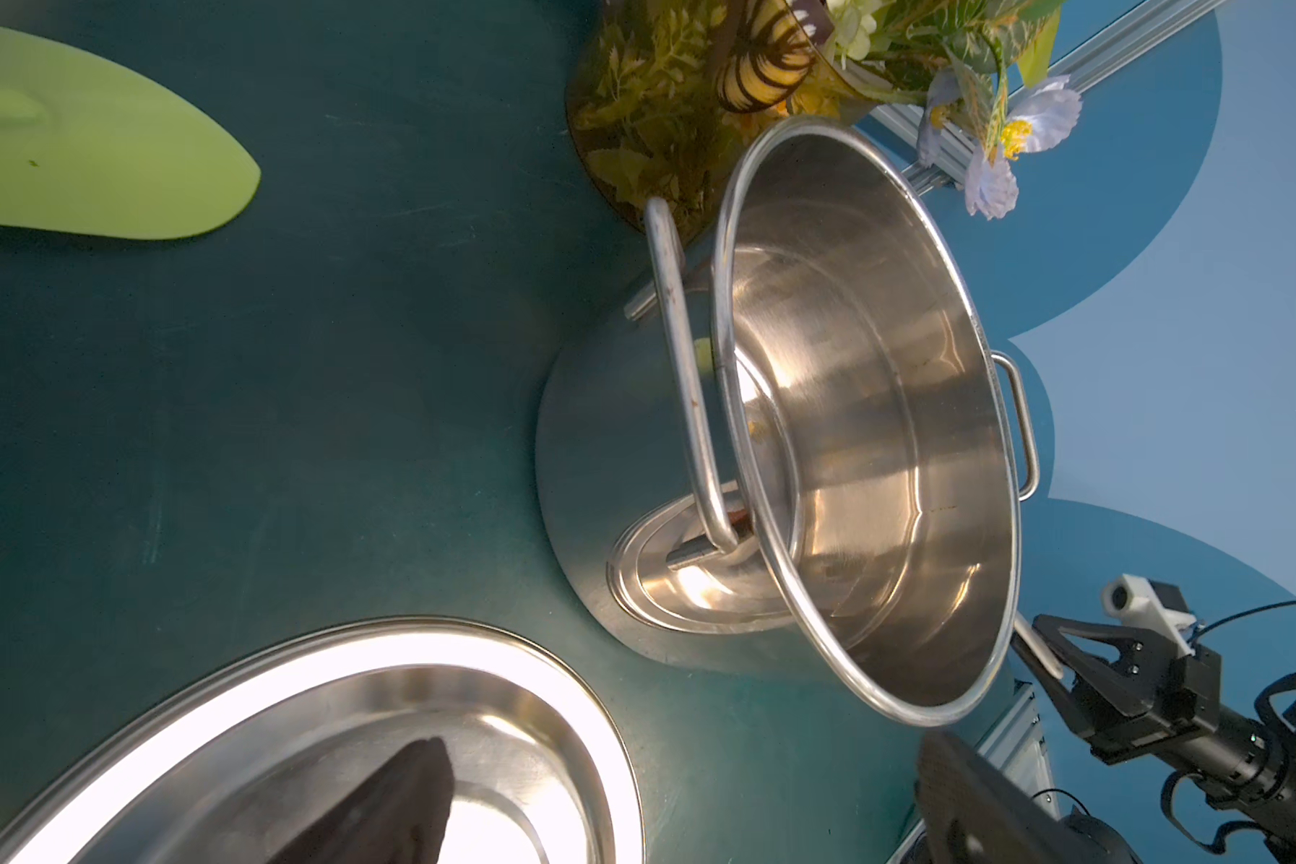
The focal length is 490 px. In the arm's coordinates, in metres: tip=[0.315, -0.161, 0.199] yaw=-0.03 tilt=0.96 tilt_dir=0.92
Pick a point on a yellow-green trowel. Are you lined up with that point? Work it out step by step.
Yellow-green trowel: at (112, 147)
Spot straight below the gripper: (443, 639)
Error right in the picture: about -0.140 m
Error up in the picture: about 0.179 m
Picture right, in the arm's axes = (cos(yaw), sin(yaw)) = (cos(-0.03), sin(-0.03)) = (1.000, -0.030)
Picture up, in the arm's axes = (-sin(yaw), cos(yaw)) = (0.030, 1.000)
Move = error right * picture right + error up * picture up = -0.140 * (1.000, -0.030) + 0.179 * (0.030, 1.000) = (-0.135, 0.183) m
New position = tip + move = (0.315, -0.161) + (-0.135, 0.183) = (0.180, 0.022) m
Distance to move = sqrt((-0.135)^2 + 0.183^2) = 0.227 m
Lined up (within 0.02 m)? 0.227 >= 0.02, so no
